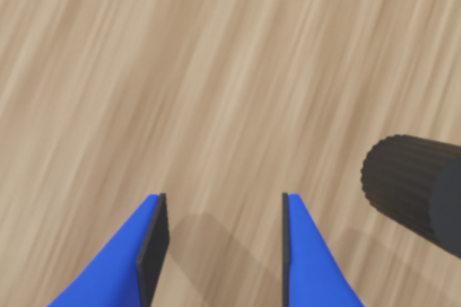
**Question:** How far is the cap from my fingertips?
**Answer:** Around 4.1 cm

**Question:** hmm, the point at <385, 7>... left of my hand or right?
**Answer:** Right

**Question:** I want to point straight at the point at <385, 7>. In my camera view, up or down?
**Answer:** Up

